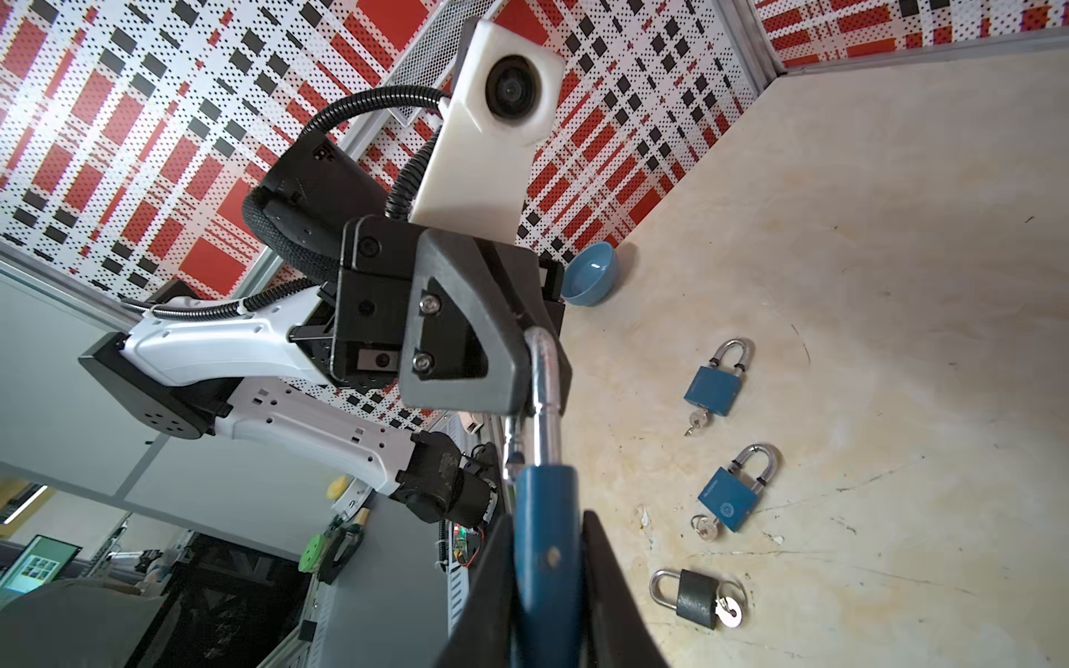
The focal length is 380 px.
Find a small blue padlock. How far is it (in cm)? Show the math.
Location: (714, 386)
Endpoints: (690, 435), (741, 337)
Size in the image = sqrt((741 - 690)^2 + (435 - 337)^2) = 110 px
Real size ≈ 11.3 cm
Depth = focal length * real size / size in the image = 380 * 11.3 / 110 = 39.0 cm
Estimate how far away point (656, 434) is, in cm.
41.4
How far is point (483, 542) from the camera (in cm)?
48.5
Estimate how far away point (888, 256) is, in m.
0.343
